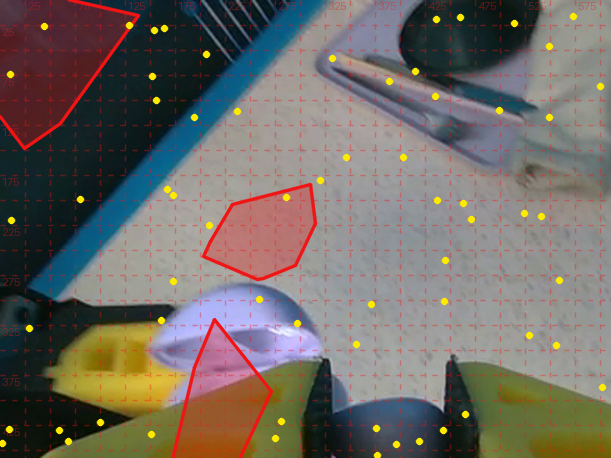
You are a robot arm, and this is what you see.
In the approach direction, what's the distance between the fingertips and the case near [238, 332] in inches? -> 2.3 inches
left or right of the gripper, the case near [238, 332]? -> left
